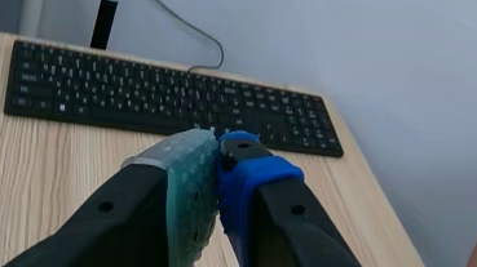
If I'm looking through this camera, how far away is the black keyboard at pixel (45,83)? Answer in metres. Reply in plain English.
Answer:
The depth of the black keyboard at pixel (45,83) is 0.544 metres.
